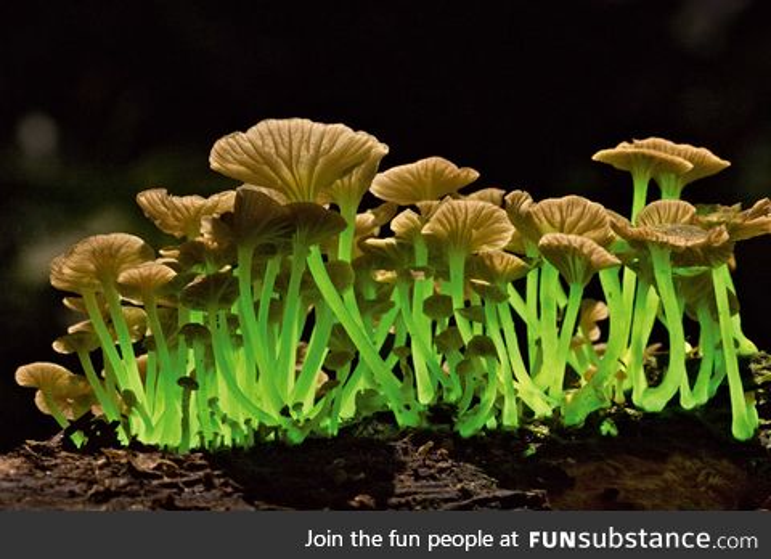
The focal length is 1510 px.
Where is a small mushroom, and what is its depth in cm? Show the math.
Location: (421, 180)
Edges: (370, 188), (477, 172)
Apparent size = sqrt((477 - 370)^2 + (188 - 172)^2) = 108 px
Actual size: about 1.6 cm
Distance from the camera = focal length * actual size / apparent size = 1510 * 1.6 / 108 = 22.4 cm
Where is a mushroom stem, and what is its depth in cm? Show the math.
Location: (360, 341)
Edges: (309, 251), (412, 424)
Apparent size = sqrt((412 - 309)^2 + (424 - 251)^2) = 201 px
Actual size: about 2.9 cm
Distance from the camera = focal length * actual size / apparent size = 1510 * 2.9 / 201 = 21.8 cm
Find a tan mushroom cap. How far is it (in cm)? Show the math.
Location: (293, 156)
Edges: (209, 158), (383, 148)
Apparent size = sqrt((383 - 209)^2 + (158 - 148)^2) = 174 px
Actual size: about 2.4 cm
Distance from the camera = focal length * actual size / apparent size = 1510 * 2.4 / 174 = 20.8 cm
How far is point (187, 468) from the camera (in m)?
0.201
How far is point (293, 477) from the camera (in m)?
0.198
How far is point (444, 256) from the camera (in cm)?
22.3
